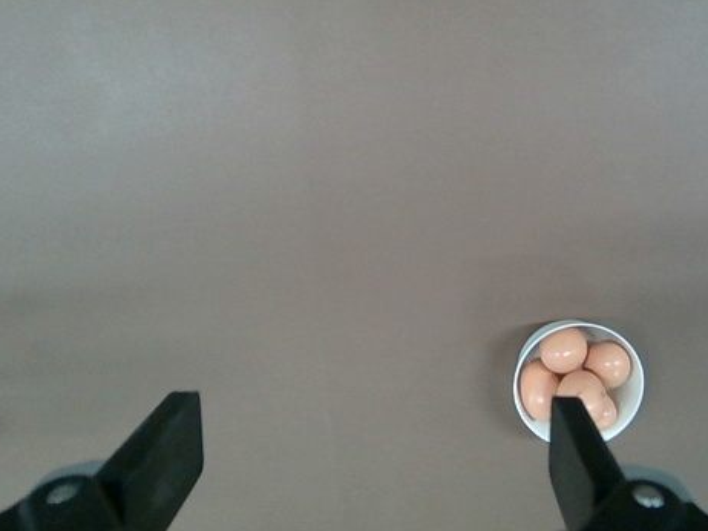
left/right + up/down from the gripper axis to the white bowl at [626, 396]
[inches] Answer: 7.9 to the right / 6.6 down
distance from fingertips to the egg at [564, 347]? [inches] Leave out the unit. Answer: 15.3
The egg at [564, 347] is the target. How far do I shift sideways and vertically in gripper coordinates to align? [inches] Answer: 5.5 to the right / 4.6 down
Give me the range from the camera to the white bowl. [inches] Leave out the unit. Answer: 21.1
